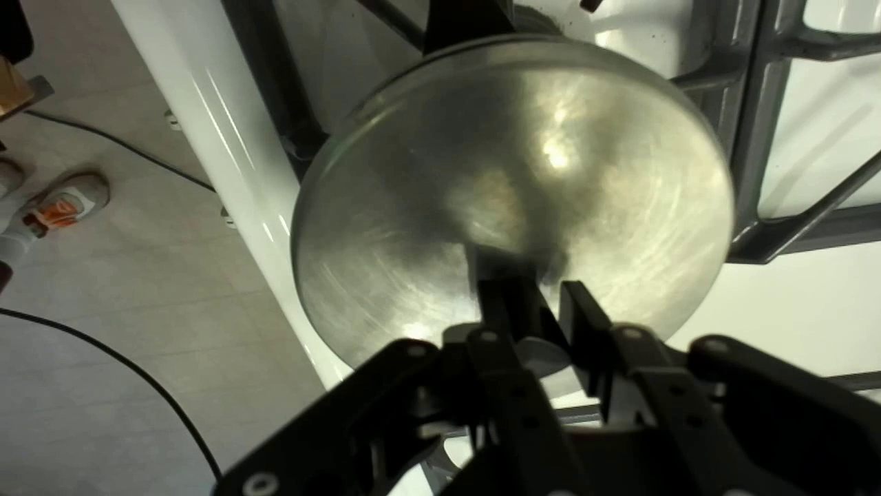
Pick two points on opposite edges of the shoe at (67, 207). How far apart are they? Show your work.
Actual size ≈ 10.8 cm
Opposite edges: (56, 184), (75, 223)
Size in the image = sqrt((75 - 56)^2 + (223 - 184)^2) = 43 px
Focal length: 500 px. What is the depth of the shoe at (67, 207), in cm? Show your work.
Depth = focal length * actual size / size in the image = 500 * 10.8 / 43 = 125.6 cm
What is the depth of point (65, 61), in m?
1.163
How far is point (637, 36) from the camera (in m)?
0.244
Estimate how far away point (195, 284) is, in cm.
158.6
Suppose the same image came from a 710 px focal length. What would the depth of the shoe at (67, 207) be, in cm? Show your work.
Depth = focal length * actual size / size in the image = 710 * 10.8 / 43 = 178.3 cm
